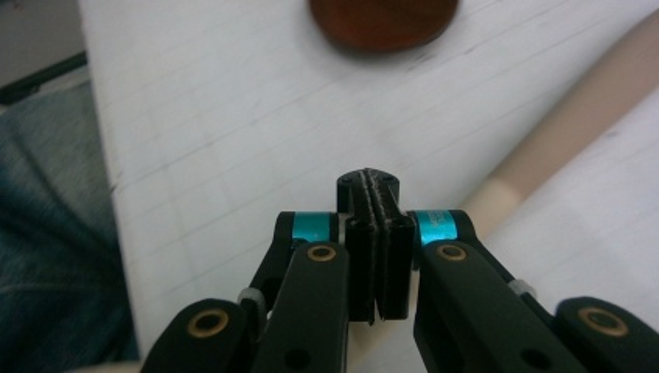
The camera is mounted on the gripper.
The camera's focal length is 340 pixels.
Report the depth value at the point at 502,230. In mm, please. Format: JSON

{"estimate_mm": 123}

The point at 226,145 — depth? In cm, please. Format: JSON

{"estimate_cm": 16.1}

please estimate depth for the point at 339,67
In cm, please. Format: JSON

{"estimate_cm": 17.0}

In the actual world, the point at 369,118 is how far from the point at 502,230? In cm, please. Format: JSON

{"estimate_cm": 7.2}

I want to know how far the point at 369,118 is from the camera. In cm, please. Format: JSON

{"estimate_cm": 15.4}

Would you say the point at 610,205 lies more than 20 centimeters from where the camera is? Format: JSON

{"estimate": false}

